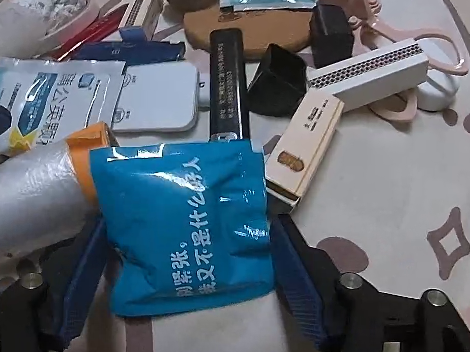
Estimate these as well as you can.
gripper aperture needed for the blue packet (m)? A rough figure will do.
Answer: ~0.06 m
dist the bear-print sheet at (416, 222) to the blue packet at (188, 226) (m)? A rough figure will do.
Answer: ~0.10 m
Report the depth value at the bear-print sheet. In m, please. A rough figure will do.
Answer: ~0.11 m
